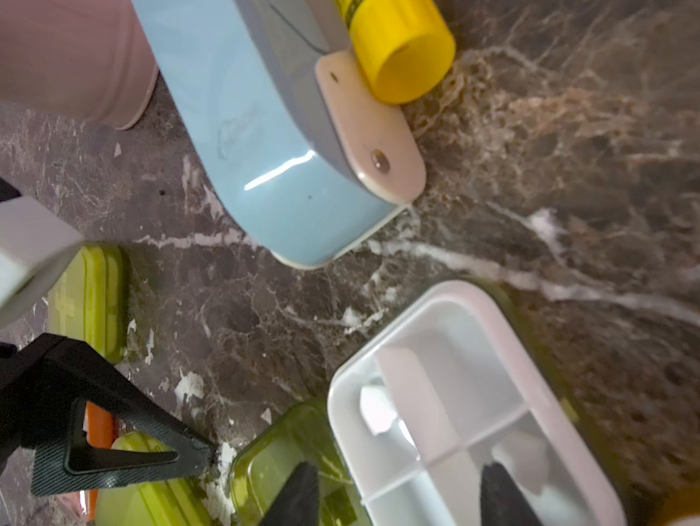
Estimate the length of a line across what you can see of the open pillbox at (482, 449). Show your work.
Physical size ≈ 6.3 cm
Opposite edges: (362, 504), (571, 409)
Size in the image = √((571 - 362)² + (504 - 409)²) = 230 px
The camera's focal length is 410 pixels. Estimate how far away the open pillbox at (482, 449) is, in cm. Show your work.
Depth = focal length × physical size / size in the image = 410 × 6.3 / 230 = 11.2 cm
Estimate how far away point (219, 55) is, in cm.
9.7
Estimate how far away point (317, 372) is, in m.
0.154
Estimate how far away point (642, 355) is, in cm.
9.3
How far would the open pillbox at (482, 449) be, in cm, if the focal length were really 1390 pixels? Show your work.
Depth = focal length × physical size / size in the image = 1390 × 6.3 / 230 = 38.1 cm
